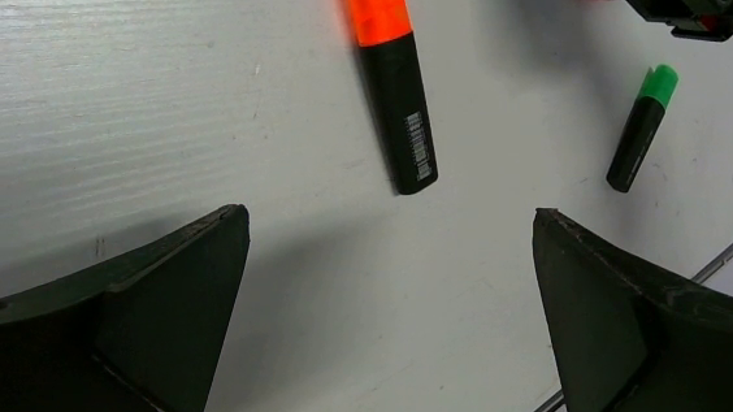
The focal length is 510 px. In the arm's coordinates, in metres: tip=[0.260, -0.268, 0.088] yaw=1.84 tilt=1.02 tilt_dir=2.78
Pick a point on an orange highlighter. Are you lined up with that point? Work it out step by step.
Orange highlighter: at (387, 78)
Going straight down, the gripper lands at: (267, 186)
Gap right in the picture ~ 0.050 m
Gap up in the picture ~ 0.043 m
Picture right, in the arm's axes = (cos(yaw), sin(yaw)) = (cos(1.84), sin(1.84)) = (-0.266, 0.964)
Picture up, in the arm's axes = (-sin(yaw), cos(yaw)) = (-0.964, -0.266)
Move = gap right * picture right + gap up * picture up = 0.050 * (-0.266, 0.964) + 0.043 * (-0.964, -0.266) = (-0.055, 0.037) m
Goal = tip + move = (0.260, -0.268) + (-0.055, 0.037) = (0.205, -0.231) m
Distance to move = sqrt((-0.055)**2 + 0.037**2) = 0.066 m
Lined up (within 0.02 m)? 0.066 >= 0.02, so no
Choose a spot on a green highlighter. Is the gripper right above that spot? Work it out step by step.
Green highlighter: at (641, 128)
Going straight down, the gripper lands at: (267, 186)
Gap right in the picture ~ 0.298 m
Gap up in the picture ~ 0.011 m
Picture right, in the arm's axes = (cos(yaw), sin(yaw)) = (cos(1.84), sin(1.84)) = (-0.266, 0.964)
Picture up, in the arm's axes = (-sin(yaw), cos(yaw)) = (-0.964, -0.266)
Move = gap right * picture right + gap up * picture up = 0.298 * (-0.266, 0.964) + 0.011 * (-0.964, -0.266) = (-0.090, 0.284) m
Goal = tip + move = (0.260, -0.268) + (-0.090, 0.284) = (0.170, 0.016) m
Distance to move = sqrt((-0.090)**2 + 0.284**2) = 0.298 m
Lined up (within 0.02 m)? 0.298 >= 0.02, so no
